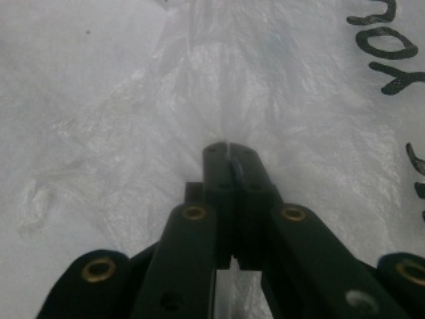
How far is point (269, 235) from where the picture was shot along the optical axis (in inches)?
2.76

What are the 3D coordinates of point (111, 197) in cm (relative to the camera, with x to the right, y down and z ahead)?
(-3.8, 1.4, 10.8)

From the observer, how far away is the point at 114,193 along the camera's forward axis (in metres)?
0.109

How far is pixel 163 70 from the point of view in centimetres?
13.8

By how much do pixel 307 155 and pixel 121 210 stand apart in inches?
2.92

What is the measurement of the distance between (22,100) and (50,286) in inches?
3.39

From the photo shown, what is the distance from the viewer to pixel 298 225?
6.7 centimetres

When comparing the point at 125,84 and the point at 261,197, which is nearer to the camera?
the point at 261,197

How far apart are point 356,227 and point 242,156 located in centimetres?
4.8

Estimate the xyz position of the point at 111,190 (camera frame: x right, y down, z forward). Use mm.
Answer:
(-38, 12, 109)

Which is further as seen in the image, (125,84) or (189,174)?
(125,84)

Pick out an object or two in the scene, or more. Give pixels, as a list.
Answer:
- bag film (122,100)

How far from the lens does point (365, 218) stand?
4.02 inches

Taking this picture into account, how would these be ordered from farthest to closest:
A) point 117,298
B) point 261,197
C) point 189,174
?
point 189,174
point 261,197
point 117,298

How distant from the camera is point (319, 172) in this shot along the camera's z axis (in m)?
0.110

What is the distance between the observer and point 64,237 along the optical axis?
101 millimetres

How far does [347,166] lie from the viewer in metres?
0.111

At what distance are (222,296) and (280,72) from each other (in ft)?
0.329
